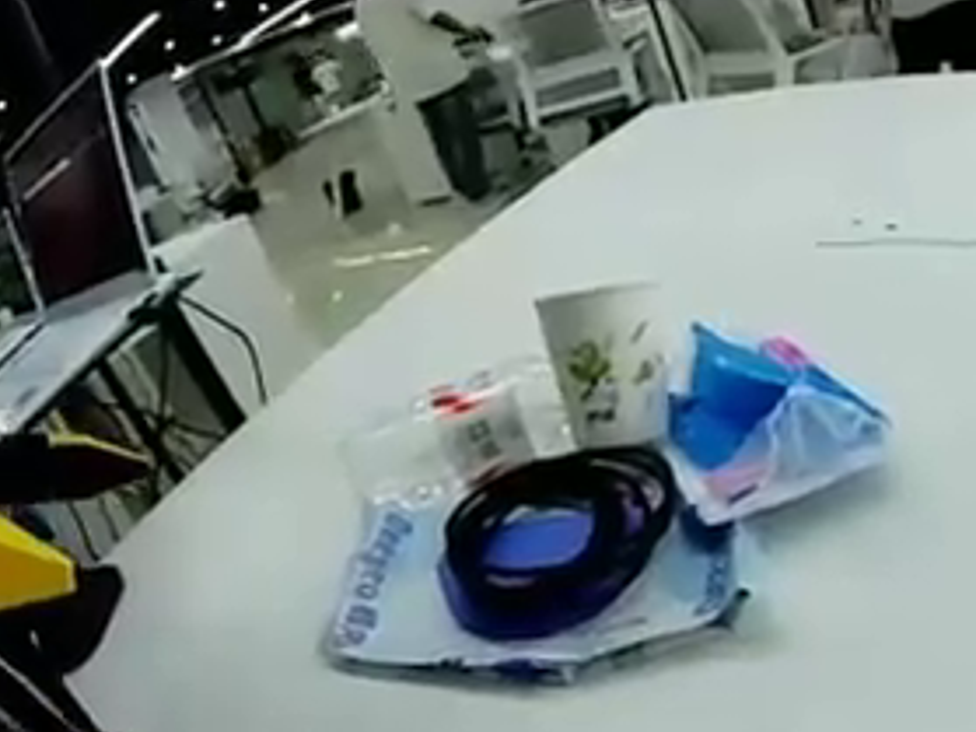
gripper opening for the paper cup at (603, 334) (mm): 59
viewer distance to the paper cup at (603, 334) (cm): 35.9
